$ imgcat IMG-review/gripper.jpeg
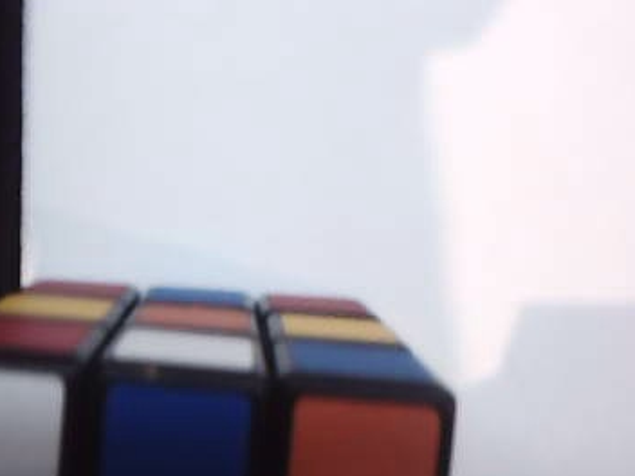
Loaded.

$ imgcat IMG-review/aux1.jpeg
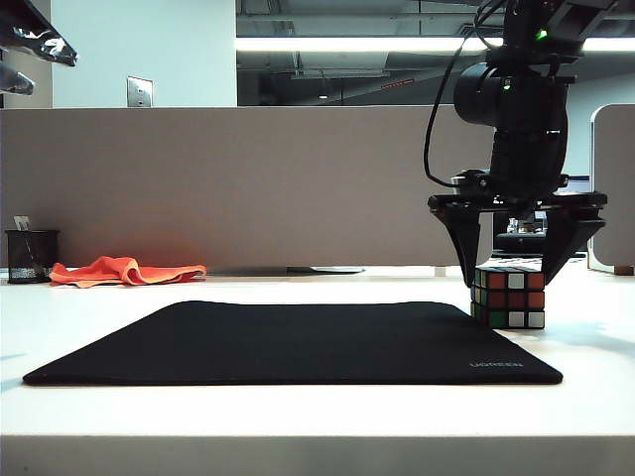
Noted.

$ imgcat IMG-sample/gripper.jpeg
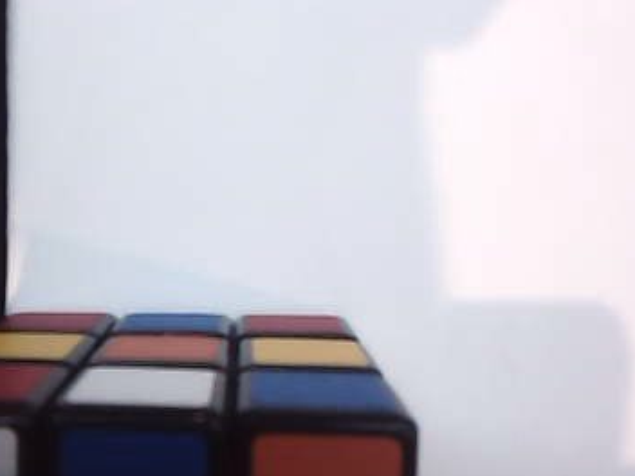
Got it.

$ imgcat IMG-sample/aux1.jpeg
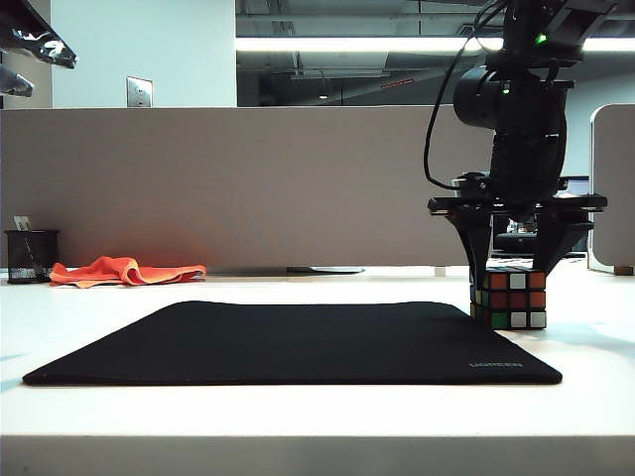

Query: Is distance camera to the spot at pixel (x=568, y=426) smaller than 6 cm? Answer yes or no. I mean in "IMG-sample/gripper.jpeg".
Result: No
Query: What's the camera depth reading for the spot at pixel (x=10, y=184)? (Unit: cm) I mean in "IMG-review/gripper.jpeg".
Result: 13.1 cm
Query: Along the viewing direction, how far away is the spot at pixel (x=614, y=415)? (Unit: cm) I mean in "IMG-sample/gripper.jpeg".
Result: 14.9 cm
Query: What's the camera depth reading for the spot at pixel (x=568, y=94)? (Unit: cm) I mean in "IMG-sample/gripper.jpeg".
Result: 14.2 cm
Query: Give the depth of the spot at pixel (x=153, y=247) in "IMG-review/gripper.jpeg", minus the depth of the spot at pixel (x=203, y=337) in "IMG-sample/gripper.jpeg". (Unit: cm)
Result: 2.1 cm
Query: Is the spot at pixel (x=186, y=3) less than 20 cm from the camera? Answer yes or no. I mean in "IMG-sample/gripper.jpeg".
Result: Yes
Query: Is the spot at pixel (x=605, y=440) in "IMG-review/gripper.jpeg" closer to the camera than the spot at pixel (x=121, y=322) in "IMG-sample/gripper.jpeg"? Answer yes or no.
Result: No
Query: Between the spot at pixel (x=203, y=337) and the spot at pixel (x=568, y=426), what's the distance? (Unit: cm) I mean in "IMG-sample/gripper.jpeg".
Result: 7.1 cm
